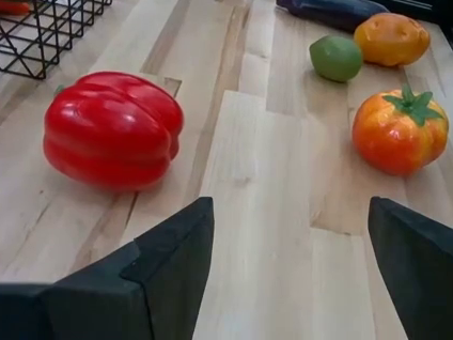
Input: Before grasping, the arm should get the orange tomato at (400,132) into the image centre. Should the camera yaw left or right?
Output: Right.
Input: Is there more horizontal room between the orange tomato at (400,132) and the left edge of the photo than between it and the right edge?
Output: Yes.
Input: Is the right half of the image free of the red pepper at (112,116)?
Output: Yes.
